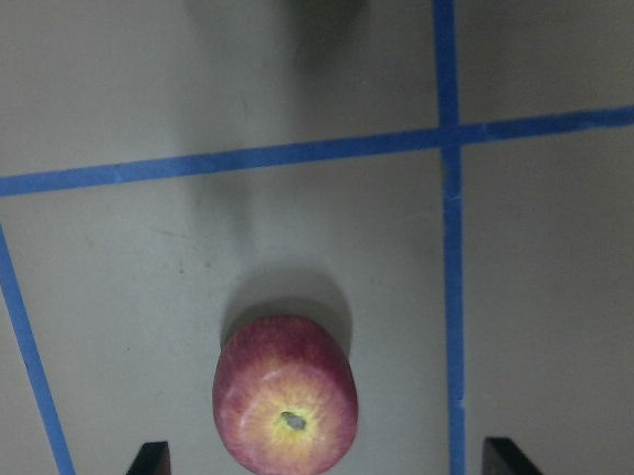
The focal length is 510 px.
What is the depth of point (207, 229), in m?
0.266
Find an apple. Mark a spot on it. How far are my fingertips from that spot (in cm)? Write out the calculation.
Where the fingertips would meet: pixel (323, 450), depth ≈ 16.0 cm
Apple: pixel (284, 392), depth ≈ 23.0 cm
Forward = object depth - fingertip depth = 23.0 - 16.0 = 7.0 cm
Right of the fingertips ≈ -1.2 cm
Down from the fingertips ≈ -0.1 cm
Total distance = sqrt(forward^2 + right^2 + down^2) = sqrt(7.0^2 + (-1.2)^2 + (-0.1)^2) = 7.1 cm
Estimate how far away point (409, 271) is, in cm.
27.5
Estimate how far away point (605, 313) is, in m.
0.284
